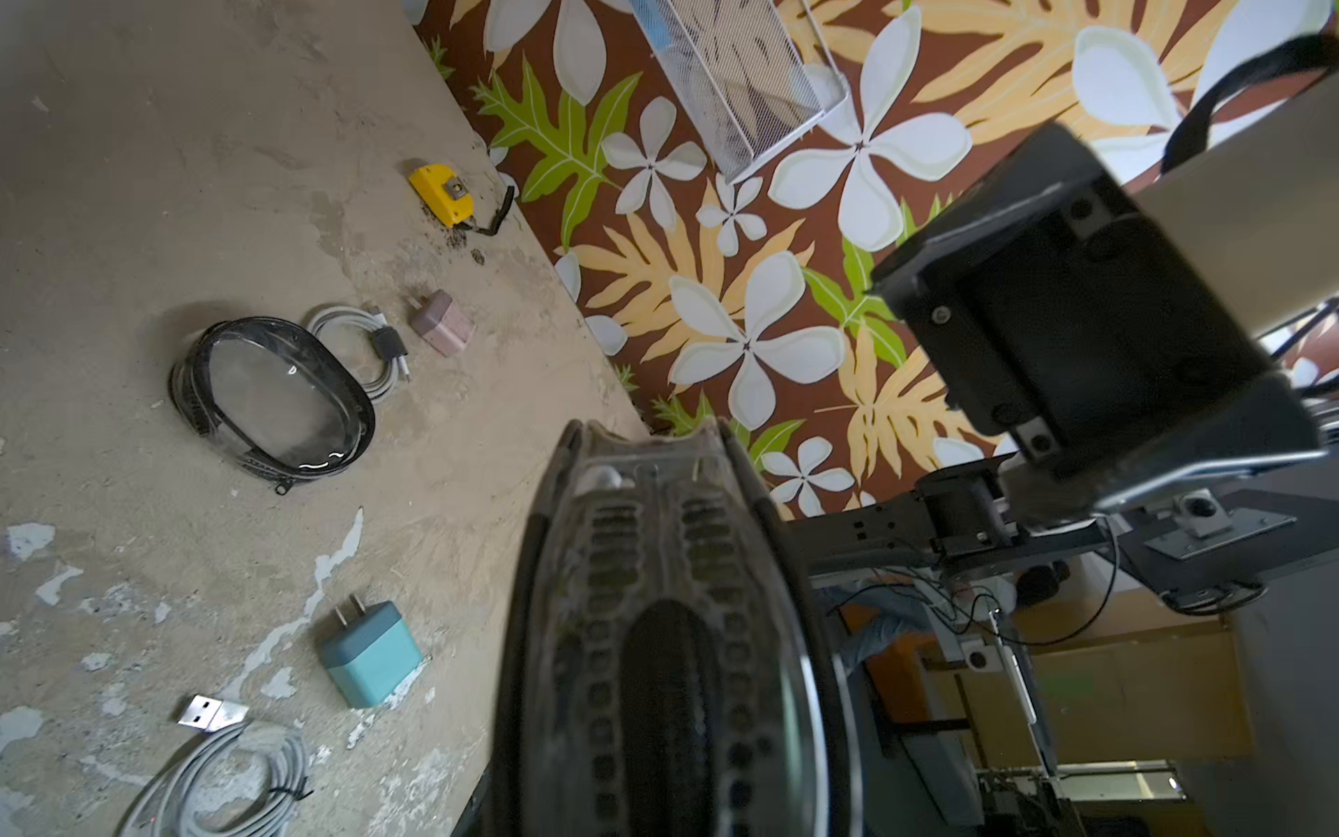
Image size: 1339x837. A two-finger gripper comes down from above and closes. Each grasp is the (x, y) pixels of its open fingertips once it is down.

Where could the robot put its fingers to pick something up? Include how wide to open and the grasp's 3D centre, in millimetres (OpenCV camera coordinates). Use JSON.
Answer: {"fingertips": [[342, 733], [386, 589]], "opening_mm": 81, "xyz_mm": [-195, 148, 306]}

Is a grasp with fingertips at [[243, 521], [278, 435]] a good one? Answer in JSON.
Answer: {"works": true}

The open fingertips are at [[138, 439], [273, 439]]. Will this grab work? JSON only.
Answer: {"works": true}

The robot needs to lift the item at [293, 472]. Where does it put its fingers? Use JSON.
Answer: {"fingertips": [[173, 328], [231, 377]]}

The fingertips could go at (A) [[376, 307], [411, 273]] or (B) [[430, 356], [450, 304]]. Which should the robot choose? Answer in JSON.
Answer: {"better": "B", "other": "misses"}

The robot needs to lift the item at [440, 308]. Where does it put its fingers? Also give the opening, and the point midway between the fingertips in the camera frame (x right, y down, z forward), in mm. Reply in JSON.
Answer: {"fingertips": [[409, 289], [472, 349]], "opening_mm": 75, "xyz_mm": [-216, -84, 455]}

